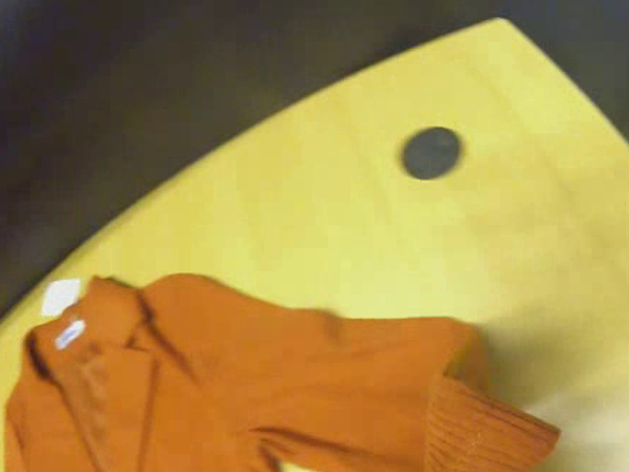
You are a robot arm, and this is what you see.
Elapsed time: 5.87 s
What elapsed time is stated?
5.87 s
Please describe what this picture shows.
An orange garment with a collar and a wide sleeve lies on a yellowish wooden table that has a dark round spot near its corner, against a dark background.
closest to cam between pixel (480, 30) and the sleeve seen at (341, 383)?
The sleeve seen at (341, 383).
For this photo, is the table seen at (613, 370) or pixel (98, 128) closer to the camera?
The table seen at (613, 370).
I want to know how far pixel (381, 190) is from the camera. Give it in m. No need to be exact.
0.37 m.
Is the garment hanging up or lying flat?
Lying flat
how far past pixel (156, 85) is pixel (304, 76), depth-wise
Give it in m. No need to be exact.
0.06 m.
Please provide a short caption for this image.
An orange collared garment laid out on a light wooden tabletop.
